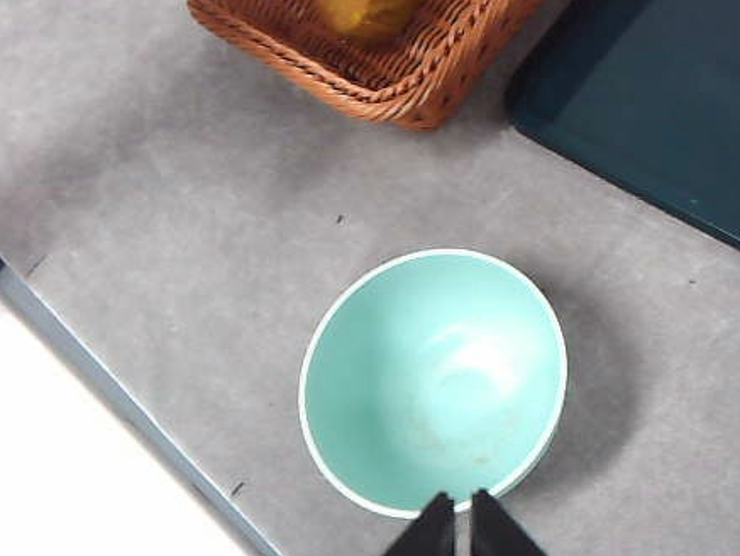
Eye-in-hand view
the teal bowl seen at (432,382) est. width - 12 cm.
